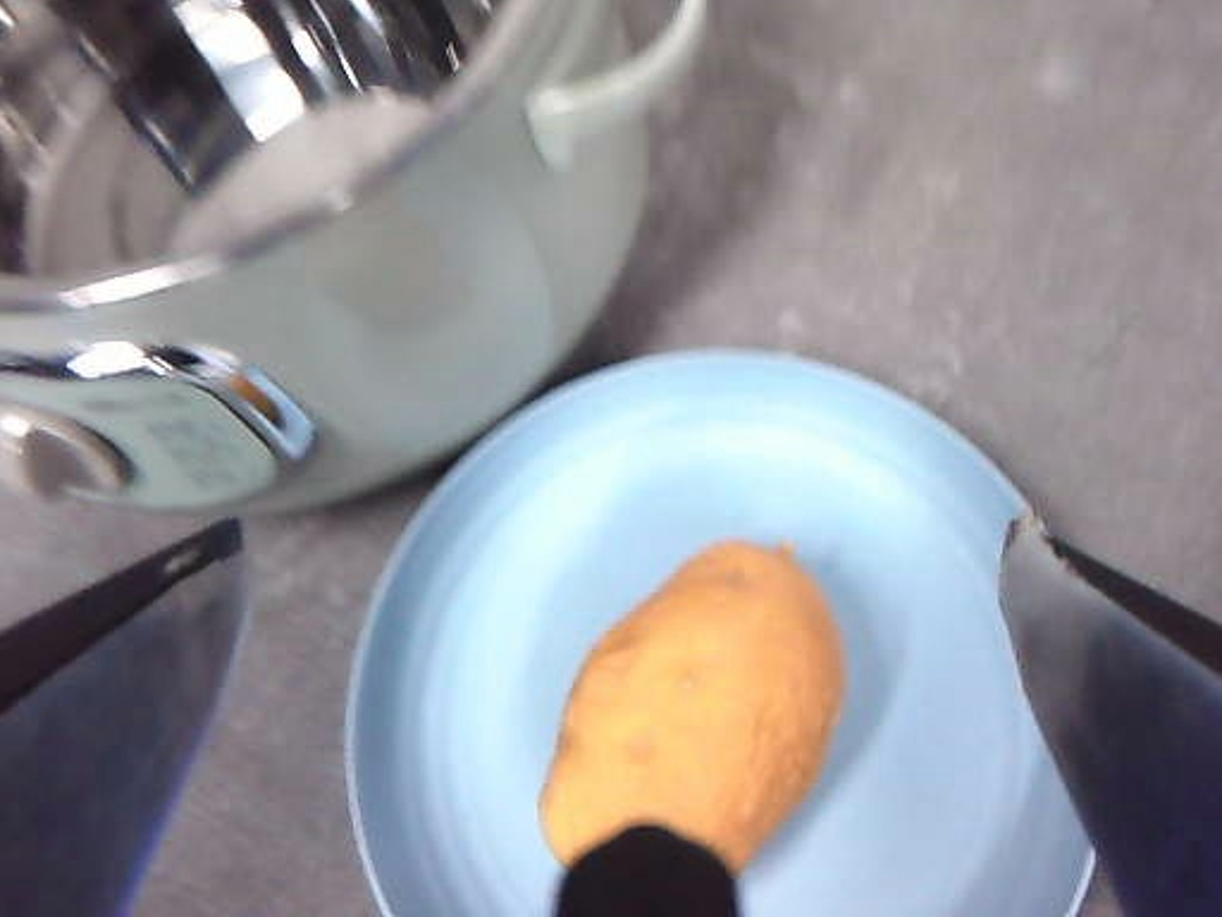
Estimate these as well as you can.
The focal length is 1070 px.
Going straight from the steamer at (208, 58) to the potato at (705, 705) covers 293 mm.
Looking through the camera, the potato is about 252 mm away.
The true width of the potato is 63 mm.
